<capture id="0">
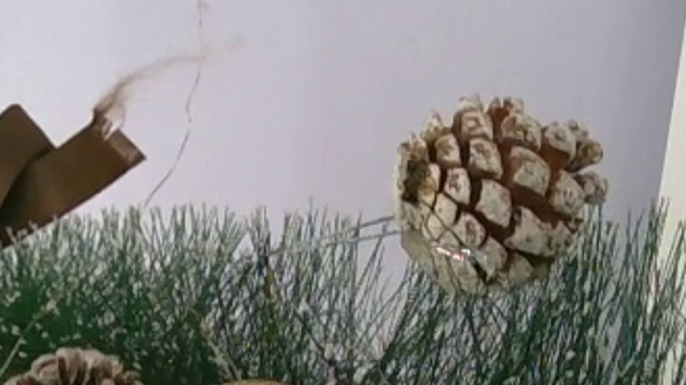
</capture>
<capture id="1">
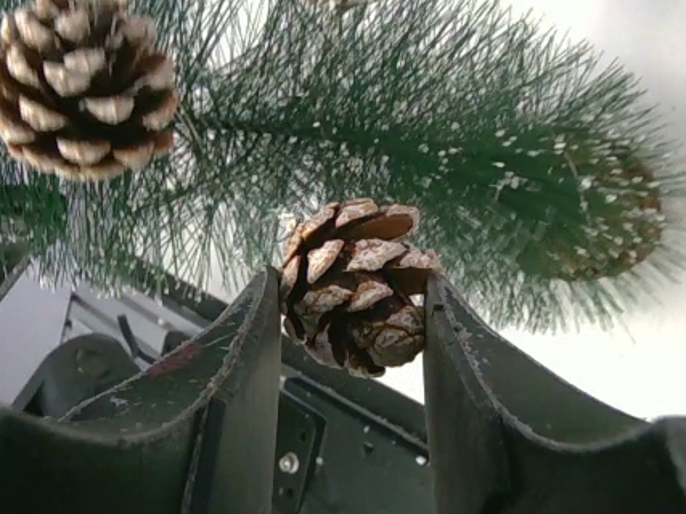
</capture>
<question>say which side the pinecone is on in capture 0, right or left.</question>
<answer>right</answer>
